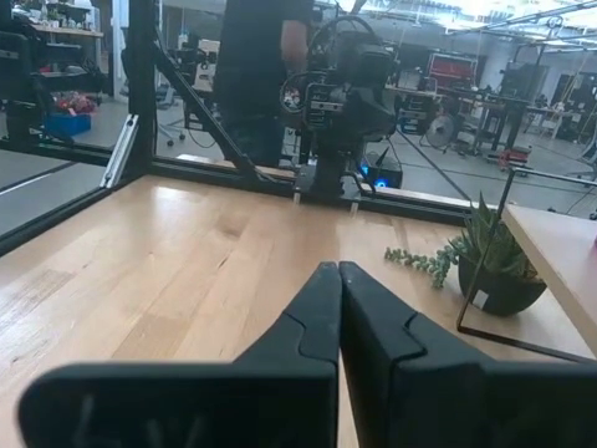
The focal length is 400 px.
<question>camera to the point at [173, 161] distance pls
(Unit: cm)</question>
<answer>The depth is 79.9 centimeters.</answer>
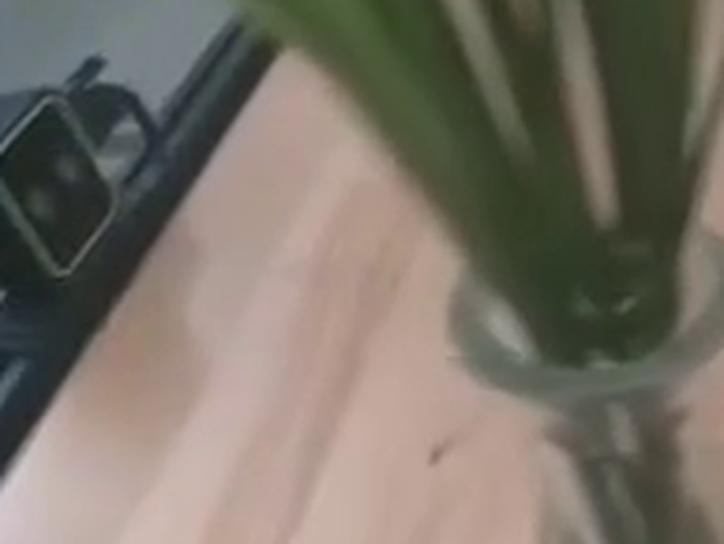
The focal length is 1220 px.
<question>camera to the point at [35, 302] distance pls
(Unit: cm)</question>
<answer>The depth is 38.7 centimeters.</answer>
